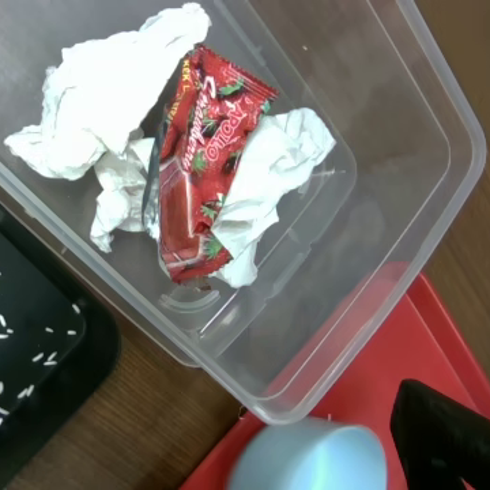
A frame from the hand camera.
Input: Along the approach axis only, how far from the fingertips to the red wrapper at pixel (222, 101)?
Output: 18.1 cm
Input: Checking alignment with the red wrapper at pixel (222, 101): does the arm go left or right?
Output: right
